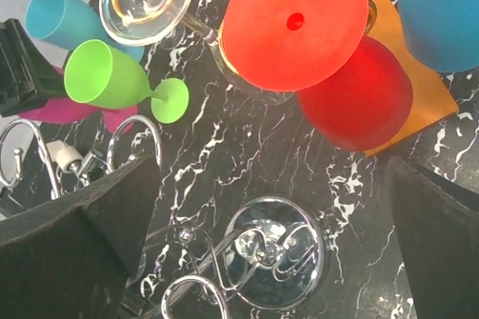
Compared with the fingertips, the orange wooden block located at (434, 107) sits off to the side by 189 mm right.
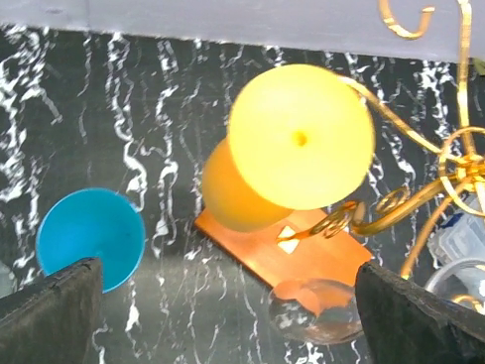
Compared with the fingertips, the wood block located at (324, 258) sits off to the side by 118 mm right.
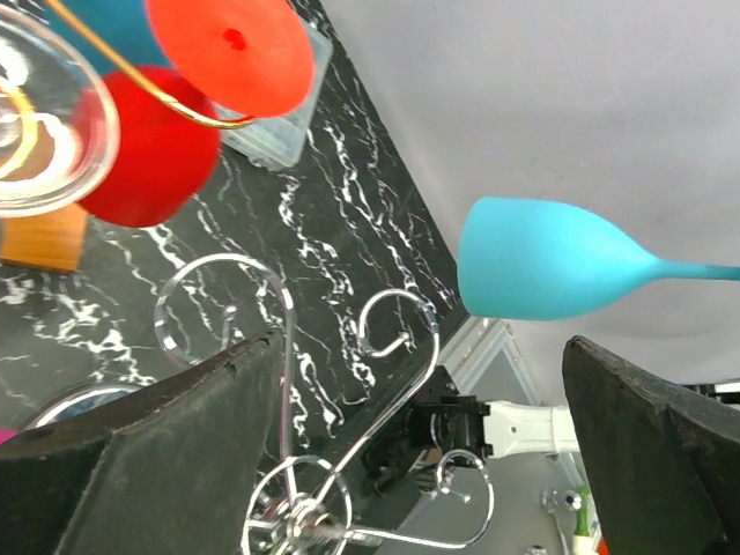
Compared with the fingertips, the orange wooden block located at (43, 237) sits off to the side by 326 mm left.
